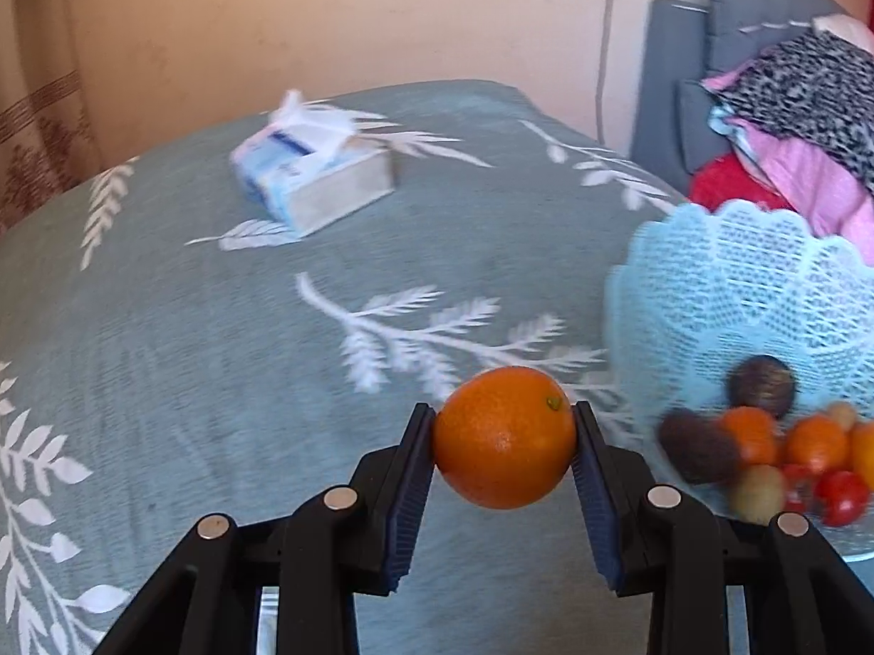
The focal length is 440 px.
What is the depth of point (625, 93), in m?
1.398
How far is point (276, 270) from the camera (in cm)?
27.3
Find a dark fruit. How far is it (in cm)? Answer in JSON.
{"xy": [761, 380], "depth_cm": 19.3}
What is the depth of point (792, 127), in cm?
102.0
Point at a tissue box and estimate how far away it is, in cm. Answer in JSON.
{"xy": [306, 191], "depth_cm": 28.3}
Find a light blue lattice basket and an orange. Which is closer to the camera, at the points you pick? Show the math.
Light blue lattice basket: at (706, 293), depth ~ 25.1 cm
Orange: at (504, 438), depth ~ 9.8 cm
Comparison: 9.8 < 25.1
Closer to the camera: orange
